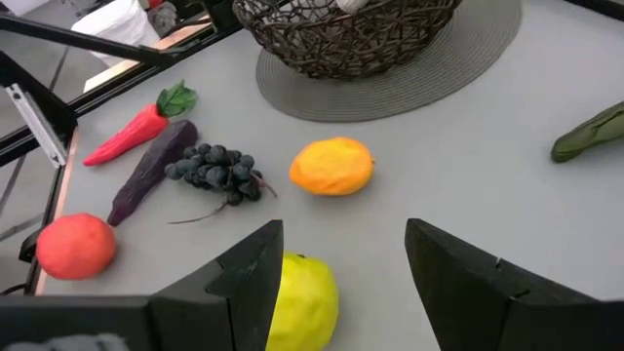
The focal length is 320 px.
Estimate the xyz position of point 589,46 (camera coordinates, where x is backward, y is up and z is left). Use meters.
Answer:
(-0.319, 0.133, -0.282)

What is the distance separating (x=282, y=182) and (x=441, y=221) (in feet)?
0.54

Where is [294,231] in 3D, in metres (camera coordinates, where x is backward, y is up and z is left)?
(-0.304, -0.053, 0.018)

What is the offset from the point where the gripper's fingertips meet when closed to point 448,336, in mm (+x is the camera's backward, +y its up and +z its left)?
(30, -22, -23)

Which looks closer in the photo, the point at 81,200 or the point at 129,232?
the point at 129,232

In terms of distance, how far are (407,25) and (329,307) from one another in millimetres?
269

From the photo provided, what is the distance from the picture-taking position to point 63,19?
3.23 meters

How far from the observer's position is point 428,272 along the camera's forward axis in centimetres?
8.8

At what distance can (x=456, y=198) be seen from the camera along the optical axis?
0.894ft

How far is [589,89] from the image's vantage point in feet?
0.96

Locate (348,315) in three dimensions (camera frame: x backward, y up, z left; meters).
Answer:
(-0.245, -0.108, -0.028)

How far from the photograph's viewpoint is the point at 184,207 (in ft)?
1.21

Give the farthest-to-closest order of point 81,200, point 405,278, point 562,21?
point 81,200 > point 562,21 > point 405,278

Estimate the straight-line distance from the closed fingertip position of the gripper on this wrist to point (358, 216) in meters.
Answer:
0.19

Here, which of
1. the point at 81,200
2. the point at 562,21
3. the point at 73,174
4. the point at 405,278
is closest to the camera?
the point at 405,278

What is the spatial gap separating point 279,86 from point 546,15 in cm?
33.6

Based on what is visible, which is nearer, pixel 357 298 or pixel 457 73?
pixel 357 298

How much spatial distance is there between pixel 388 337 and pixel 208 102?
407mm

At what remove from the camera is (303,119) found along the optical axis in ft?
1.29

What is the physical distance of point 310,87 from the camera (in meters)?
0.42

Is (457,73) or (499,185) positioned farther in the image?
(457,73)

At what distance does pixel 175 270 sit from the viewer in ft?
1.05

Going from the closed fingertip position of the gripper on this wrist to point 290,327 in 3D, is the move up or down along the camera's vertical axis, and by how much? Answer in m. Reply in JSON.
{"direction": "down", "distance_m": 0.077}

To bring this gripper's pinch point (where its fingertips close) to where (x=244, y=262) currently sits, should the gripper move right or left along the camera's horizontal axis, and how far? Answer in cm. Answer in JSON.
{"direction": "left", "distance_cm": 2.6}

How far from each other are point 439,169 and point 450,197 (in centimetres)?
3.2

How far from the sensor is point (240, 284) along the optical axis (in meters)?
0.06

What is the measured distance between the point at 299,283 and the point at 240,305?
151 mm
